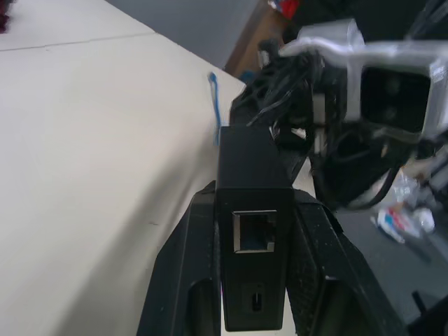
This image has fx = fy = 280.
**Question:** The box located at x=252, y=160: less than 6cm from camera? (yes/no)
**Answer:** No

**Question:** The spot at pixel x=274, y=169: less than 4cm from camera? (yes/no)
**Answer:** No

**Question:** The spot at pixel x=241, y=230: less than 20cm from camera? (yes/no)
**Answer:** Yes

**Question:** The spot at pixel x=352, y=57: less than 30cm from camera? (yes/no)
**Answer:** Yes

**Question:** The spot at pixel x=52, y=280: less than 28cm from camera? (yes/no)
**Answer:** Yes

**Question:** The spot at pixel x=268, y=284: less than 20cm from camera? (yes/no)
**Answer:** Yes

